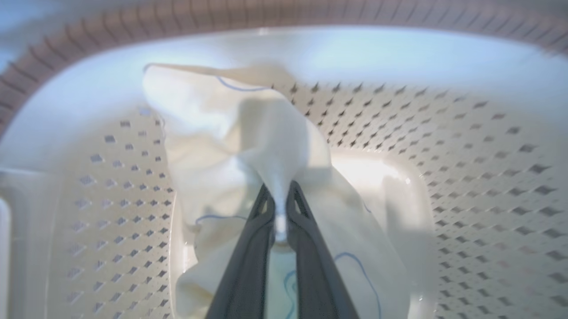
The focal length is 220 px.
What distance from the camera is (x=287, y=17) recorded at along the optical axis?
0.260 ft

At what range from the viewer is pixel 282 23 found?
0.080 meters

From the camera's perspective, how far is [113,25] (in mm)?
79

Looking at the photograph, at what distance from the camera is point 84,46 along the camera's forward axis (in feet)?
0.268

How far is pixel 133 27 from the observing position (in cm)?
8.1

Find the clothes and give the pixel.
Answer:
(212, 133)

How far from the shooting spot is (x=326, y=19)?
83mm

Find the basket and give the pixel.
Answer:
(444, 177)

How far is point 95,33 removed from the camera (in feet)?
0.263

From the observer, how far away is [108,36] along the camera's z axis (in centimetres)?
8.2
